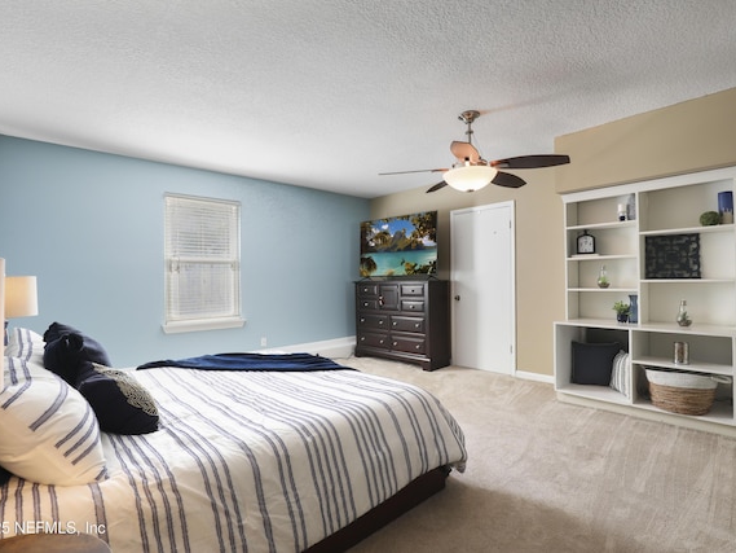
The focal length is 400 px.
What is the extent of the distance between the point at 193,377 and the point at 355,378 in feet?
3.39

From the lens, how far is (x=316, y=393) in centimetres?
214

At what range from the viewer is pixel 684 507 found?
79.1 inches

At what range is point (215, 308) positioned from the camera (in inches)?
189

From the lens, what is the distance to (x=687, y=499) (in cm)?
208

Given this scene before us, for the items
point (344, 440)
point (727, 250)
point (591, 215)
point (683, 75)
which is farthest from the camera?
point (591, 215)

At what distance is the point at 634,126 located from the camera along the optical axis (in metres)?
3.24

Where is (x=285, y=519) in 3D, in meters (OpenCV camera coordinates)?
(-0.30, 0.89, 1.47)

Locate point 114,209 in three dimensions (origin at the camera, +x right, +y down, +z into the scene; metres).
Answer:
(-2.55, -0.68, 4.07)

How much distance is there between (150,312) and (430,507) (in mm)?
3534

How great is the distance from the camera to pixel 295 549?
147cm

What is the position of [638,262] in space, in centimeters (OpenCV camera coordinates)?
(232, -12, 337)

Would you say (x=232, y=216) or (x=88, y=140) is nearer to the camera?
(x=88, y=140)

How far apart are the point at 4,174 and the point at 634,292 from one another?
5.60 meters

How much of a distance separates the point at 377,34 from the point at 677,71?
1.97 m

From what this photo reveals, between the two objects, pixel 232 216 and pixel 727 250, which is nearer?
pixel 727 250

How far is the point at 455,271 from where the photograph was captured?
5.34m

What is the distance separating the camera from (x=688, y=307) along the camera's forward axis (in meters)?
3.41

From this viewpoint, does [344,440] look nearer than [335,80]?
Yes

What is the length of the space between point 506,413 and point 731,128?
8.91 feet

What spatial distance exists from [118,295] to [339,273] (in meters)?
2.89

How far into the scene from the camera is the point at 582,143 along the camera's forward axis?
11.6 feet

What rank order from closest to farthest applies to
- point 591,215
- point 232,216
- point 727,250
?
point 727,250 < point 591,215 < point 232,216
